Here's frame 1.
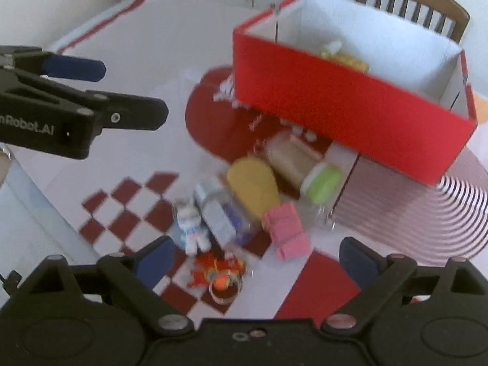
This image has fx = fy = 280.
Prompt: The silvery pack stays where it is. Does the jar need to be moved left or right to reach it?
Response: left

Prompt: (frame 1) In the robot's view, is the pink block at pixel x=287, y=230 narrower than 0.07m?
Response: yes

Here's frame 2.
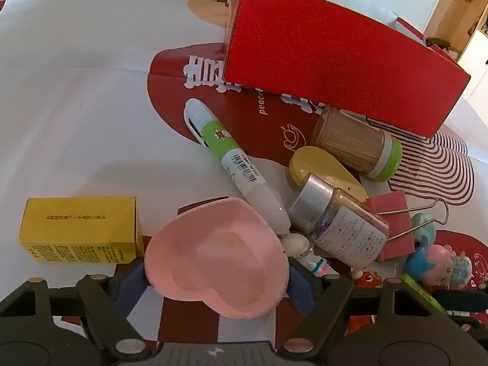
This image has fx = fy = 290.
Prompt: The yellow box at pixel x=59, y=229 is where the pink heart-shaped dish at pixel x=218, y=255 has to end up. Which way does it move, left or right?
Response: left

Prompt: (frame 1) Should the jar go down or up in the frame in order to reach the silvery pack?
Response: down

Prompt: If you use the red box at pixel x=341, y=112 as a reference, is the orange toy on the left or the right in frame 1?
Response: left

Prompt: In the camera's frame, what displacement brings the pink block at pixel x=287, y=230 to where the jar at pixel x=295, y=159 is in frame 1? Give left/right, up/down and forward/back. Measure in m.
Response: right 0.010, up 0.066, forward 0.030

